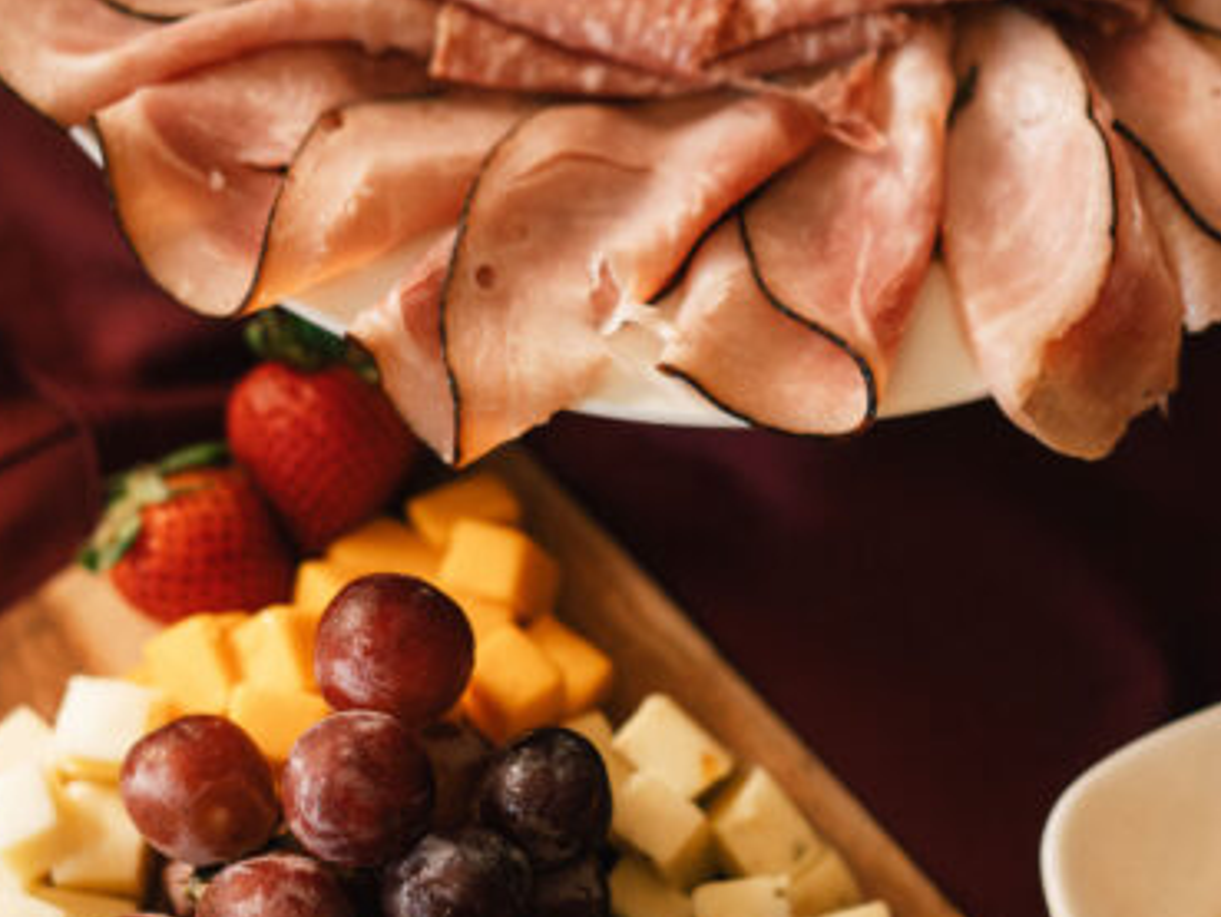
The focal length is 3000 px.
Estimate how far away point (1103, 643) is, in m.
0.493
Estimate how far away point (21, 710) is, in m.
0.477
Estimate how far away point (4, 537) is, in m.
0.507
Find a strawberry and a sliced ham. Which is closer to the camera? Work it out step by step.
Strawberry: at (316, 432), depth ≈ 48.6 cm
Sliced ham: at (1053, 243), depth ≈ 43.5 cm
Comparison: 43.5 < 48.6
Closer to the camera: sliced ham
